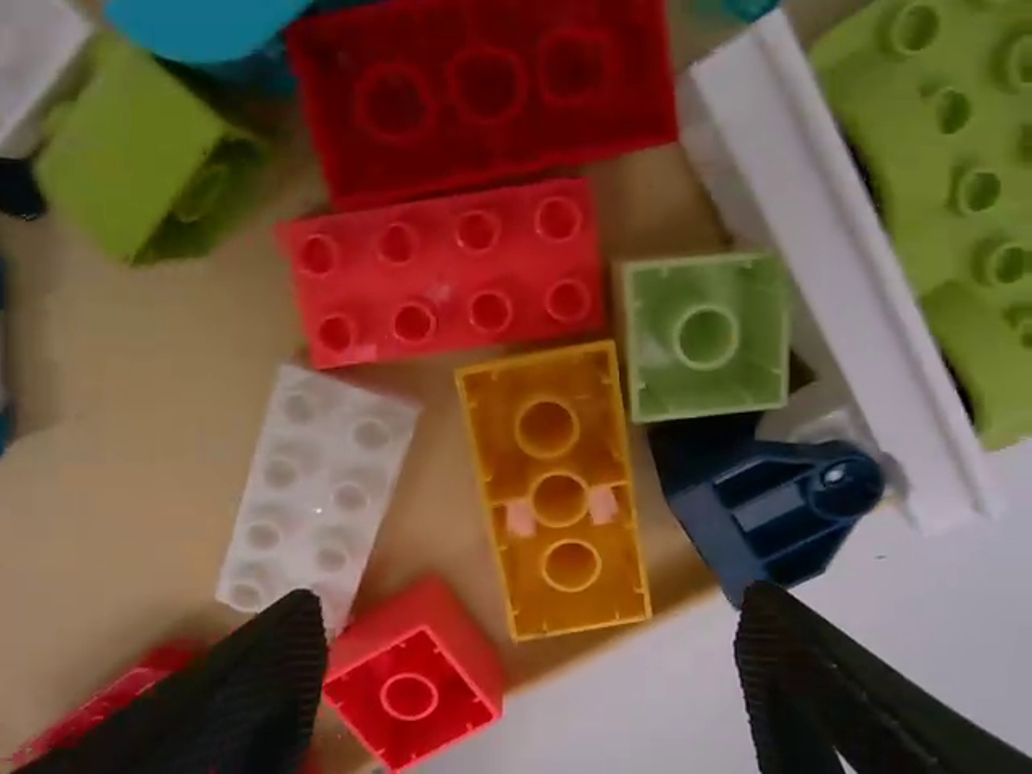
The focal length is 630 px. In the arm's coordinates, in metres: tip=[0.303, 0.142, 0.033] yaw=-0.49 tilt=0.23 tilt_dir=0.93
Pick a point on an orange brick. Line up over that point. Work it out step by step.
Orange brick: pixel (560, 499)
Where the gripper would land: (525, 511)
Offset right in the picture ≈ 0.007 m
Offset up in the picture ≈ 0.002 m
Picture right, in the arm's axes = (cos(yaw), sin(yaw)) = (cos(-0.49), sin(-0.49)) = (0.882, -0.471)
Picture up, in the arm's axes = (-sin(yaw), cos(yaw)) = (0.471, 0.882)
Move = offset right × picture right + offset up × picture up = 0.007 × (0.882, -0.471) + 0.002 × (0.471, 0.882) = (0.007, -0.002) m
New position = tip + move = (0.303, 0.142) + (0.007, -0.002) = (0.310, 0.140) m
Length of the move = √(0.007² + (-0.002)²) = 0.007 m
Lined up before moving (within 0.02 m)? 0.007 < 0.02, so yes
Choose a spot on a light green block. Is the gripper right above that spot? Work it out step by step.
Light green block: pixel (705, 339)
Where the gripper would land: (525, 511)
Offset right in the picture ≈ 0.036 m
Offset up in the picture ≈ 0.036 m
Picture right, in the arm's axes = (cos(yaw), sin(yaw)) = (cos(-0.49), sin(-0.49)) = (0.882, -0.471)
Picture up, in the arm's axes = (-sin(yaw), cos(yaw)) = (0.471, 0.882)
Move = offset right × picture right + offset up × picture up = 0.036 × (0.882, -0.471) + 0.036 × (0.471, 0.882) = (0.049, 0.015) m
New position = tip + move = (0.303, 0.142) + (0.049, 0.015) = (0.352, 0.157) m
Length of the move = √(0.049² + 0.015²) = 0.051 m
Lined up (within 0.02 m)? 0.051 ≥ 0.02, so no
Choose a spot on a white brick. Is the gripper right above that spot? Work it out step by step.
White brick: pixel (315, 492)
Where the gripper would land: (525, 511)
Offset right in the picture ≈ -0.048 m
Offset up in the picture ≈ 0.001 m
Picture right, in the arm's axes = (cos(yaw), sin(yaw)) = (cos(-0.49), sin(-0.49)) = (0.882, -0.471)
Picture up, in the arm's axes = (-sin(yaw), cos(yaw)) = (0.471, 0.882)
Move = offset right × picture right + offset up × picture up = -0.048 × (0.882, -0.471) + 0.001 × (0.471, 0.882) = (-0.042, 0.023) m
New position = tip + move = (0.303, 0.142) + (-0.042, 0.023) = (0.261, 0.165) m
Length of the move = √((-0.042)² + 0.023²) = 0.048 m
Lined up (within 0.02 m)? 0.048 ≥ 0.02, so no
